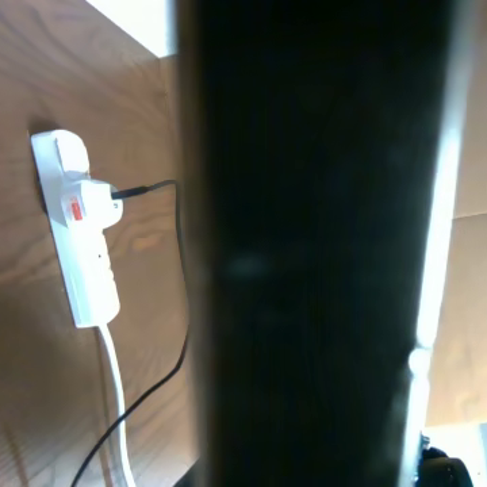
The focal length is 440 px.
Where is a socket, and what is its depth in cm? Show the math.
Position in the image: (76, 232)
Opposite edges: (65, 131), (112, 318)
Span in pixels = √((112 − 65)² + (318 − 131)²) = 193 px
True span ≈ 20.1 cm
Distance = focal length × true span ÷ span in pixels = 440 × 20.1 ÷ 193 = 45.8 cm
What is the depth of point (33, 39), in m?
0.46
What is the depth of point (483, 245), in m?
0.81
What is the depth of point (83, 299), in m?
0.45
